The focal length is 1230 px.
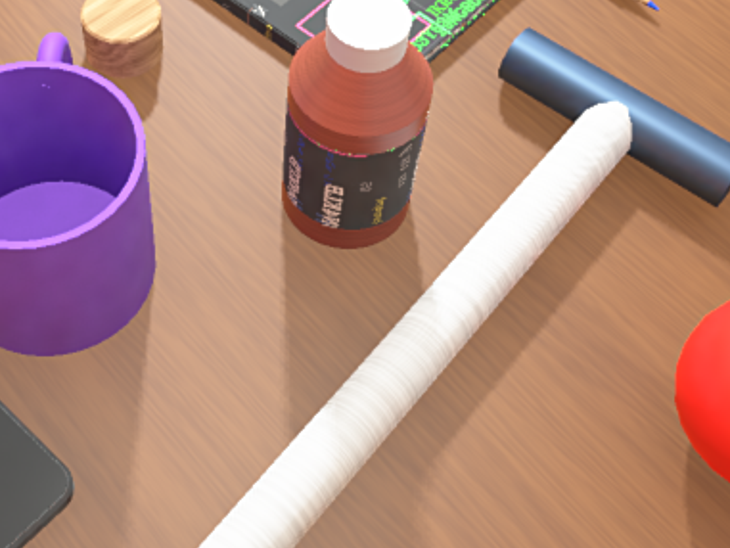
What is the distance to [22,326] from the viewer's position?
18.15 inches

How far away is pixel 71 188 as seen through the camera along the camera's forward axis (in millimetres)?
519

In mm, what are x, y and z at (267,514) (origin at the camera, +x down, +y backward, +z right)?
(83, -432, -34)

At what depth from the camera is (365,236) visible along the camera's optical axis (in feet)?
1.69

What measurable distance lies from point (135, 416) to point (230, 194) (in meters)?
0.11

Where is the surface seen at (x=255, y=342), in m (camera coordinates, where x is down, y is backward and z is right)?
(0.027, -0.494, -0.044)

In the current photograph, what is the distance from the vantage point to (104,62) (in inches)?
21.58

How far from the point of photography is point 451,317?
0.48 meters

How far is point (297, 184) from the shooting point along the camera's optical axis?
49.8 centimetres

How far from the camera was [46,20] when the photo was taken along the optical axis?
0.57 meters

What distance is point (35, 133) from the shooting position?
1.605 feet

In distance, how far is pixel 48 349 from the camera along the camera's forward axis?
1.565ft

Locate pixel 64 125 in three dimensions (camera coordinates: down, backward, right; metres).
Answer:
(-0.059, -0.486, -0.121)
